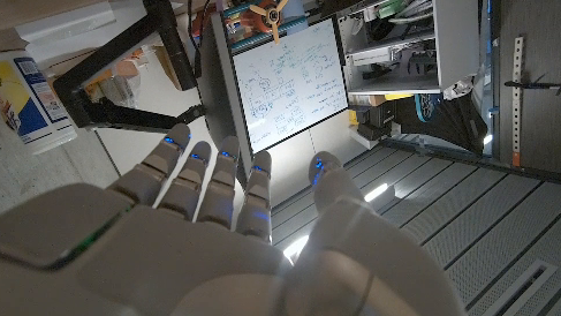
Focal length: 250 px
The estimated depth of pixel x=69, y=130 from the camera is 618 millimetres.
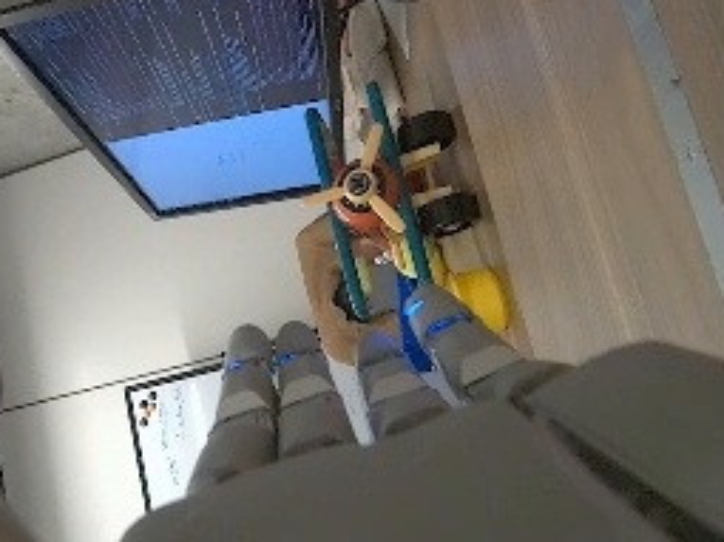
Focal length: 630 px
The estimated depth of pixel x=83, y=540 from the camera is 2120 millimetres.
